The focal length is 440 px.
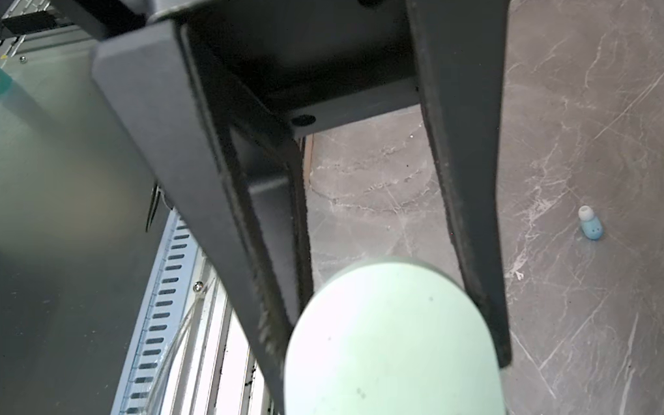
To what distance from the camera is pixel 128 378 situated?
1.387 feet

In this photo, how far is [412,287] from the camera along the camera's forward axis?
0.08 m

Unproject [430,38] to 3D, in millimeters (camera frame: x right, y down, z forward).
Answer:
(19, -30, 79)

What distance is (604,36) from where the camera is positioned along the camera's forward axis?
1.468 ft

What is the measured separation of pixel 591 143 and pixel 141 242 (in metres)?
0.47

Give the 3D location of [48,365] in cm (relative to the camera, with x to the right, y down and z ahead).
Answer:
(-25.1, 13.4, 45.6)

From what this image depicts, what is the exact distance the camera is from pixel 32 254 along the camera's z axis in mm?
539

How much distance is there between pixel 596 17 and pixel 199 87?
53.9cm

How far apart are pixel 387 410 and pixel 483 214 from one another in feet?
0.13

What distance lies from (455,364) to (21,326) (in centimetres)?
52.6

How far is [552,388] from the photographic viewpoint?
302mm

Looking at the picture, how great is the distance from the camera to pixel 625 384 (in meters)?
0.29

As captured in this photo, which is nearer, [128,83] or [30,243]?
[128,83]

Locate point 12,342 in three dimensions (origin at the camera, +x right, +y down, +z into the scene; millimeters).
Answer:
(-298, 120, 484)

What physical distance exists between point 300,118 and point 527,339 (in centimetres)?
27.5

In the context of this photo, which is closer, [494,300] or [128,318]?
[494,300]

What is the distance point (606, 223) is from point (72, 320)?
19.90 inches

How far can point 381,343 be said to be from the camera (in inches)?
3.19

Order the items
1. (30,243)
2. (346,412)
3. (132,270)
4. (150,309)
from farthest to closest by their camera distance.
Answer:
(30,243), (132,270), (150,309), (346,412)

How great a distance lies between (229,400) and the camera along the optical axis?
15.10 inches

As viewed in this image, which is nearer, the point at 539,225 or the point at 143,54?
the point at 143,54

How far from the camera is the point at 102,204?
21.56 inches

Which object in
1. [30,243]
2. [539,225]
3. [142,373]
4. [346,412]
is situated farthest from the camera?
[30,243]
